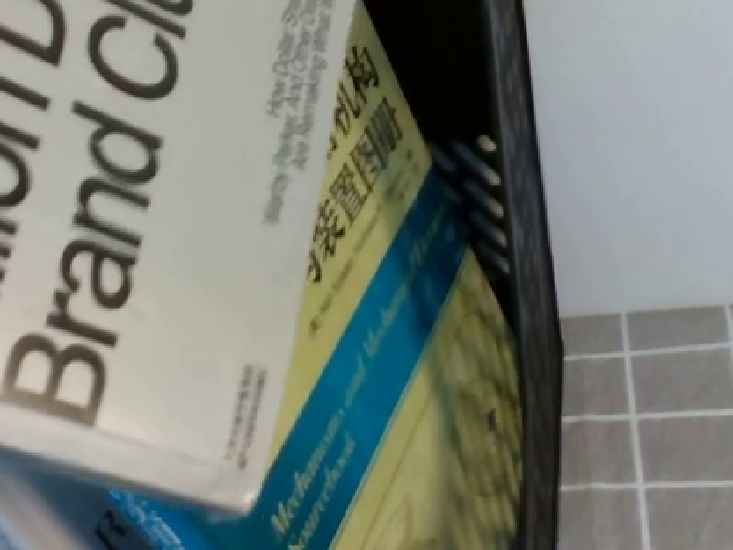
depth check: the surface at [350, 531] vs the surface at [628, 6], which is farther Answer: Looks like the surface at [628, 6].
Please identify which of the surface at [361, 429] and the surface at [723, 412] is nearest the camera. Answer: It's the surface at [361, 429].
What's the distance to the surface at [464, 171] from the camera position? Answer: 44.9 cm, roughly.
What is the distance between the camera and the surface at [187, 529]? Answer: 27.8 cm, roughly.
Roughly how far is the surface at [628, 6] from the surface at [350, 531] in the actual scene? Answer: Around 23.9 cm.
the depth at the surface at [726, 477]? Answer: Around 48.6 cm.
